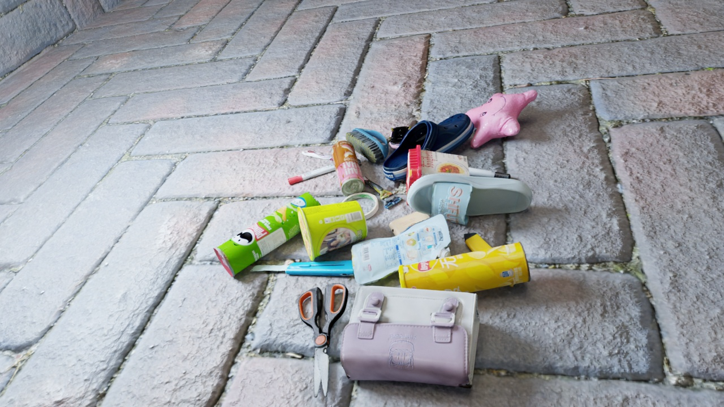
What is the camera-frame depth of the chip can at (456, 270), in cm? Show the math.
Opposite edges: (401, 287), (527, 261)
Actual size across the view ≈ 22.0 cm
Size in the image = √((527 − 401)² + (287 − 261)²) = 129 px
Focal length ≈ 520 px
Depth = focal length × actual size ÷ size in the image = 520 × 22.0 ÷ 129 = 88.7 cm
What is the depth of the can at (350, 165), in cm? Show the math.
Opposite edges: (340, 140), (355, 193)
Actual size across the view ≈ 12.8 cm
Size in the image = √((355 − 340)² + (193 − 140)²) = 55 px
Depth = focal length × actual size ÷ size in the image = 520 × 12.8 ÷ 55 = 121.0 cm
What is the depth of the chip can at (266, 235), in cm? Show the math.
Opposite edges: (222, 265), (318, 201)
Actual size across the view ≈ 24.4 cm
Size in the image = √((318 − 222)² + (265 − 201)²) = 115 px
Depth = focal length × actual size ÷ size in the image = 520 × 24.4 ÷ 115 = 110.3 cm
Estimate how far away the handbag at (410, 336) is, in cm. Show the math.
Opposite edges: (342, 336), (477, 336)
Actual size across the view ≈ 21.2 cm
Size in the image = 477 − 342 = 135 px
Depth = focal length × actual size ÷ size in the image = 520 × 21.2 ÷ 135 = 81.7 cm
